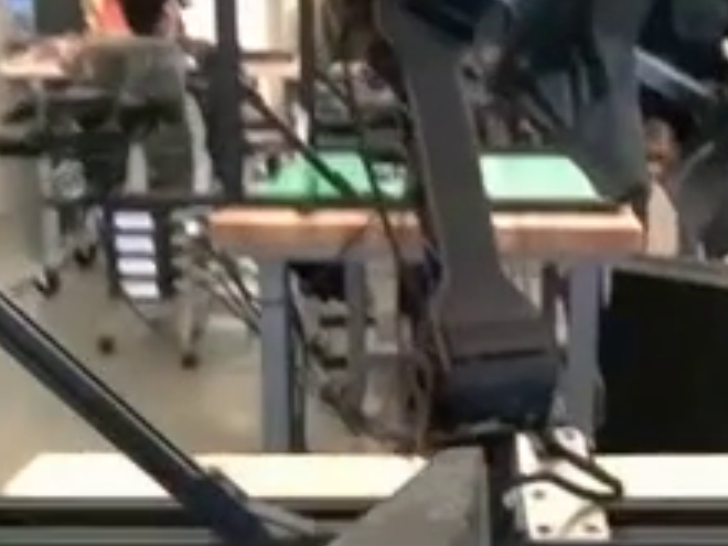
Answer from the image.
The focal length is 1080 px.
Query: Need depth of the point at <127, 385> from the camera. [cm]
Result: Approximately 342.3 cm.
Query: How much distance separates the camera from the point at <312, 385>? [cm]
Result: Roughly 249.0 cm.
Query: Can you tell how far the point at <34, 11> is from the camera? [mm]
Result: About 4772 mm.
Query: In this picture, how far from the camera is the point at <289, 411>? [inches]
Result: It's about 85.2 in away.
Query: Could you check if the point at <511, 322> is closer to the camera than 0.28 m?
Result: No
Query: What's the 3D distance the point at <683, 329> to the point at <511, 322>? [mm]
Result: approx 2108 mm
